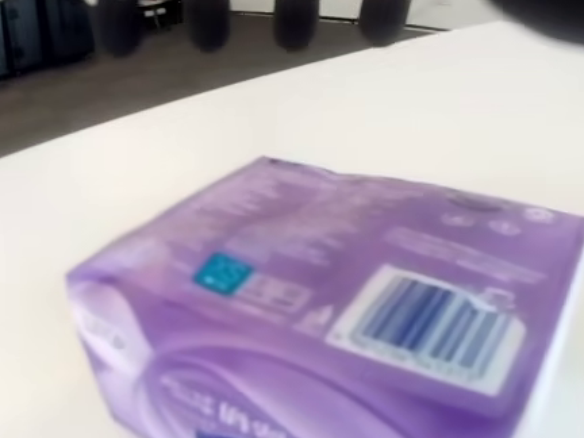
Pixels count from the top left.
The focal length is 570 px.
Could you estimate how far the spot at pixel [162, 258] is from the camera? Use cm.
13.9 cm.
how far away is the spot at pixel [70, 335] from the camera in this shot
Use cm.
23.5 cm.
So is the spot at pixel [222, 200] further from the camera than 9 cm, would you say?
Yep.
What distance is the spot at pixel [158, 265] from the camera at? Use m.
0.136 m.
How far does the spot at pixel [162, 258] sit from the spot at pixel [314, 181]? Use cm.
5.8 cm.
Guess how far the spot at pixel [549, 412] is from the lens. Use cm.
17.5 cm.
